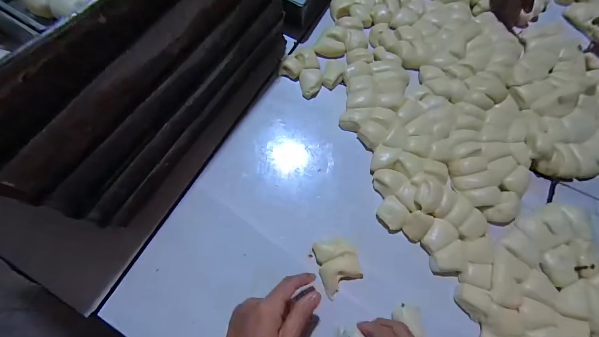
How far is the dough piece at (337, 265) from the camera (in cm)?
36.9
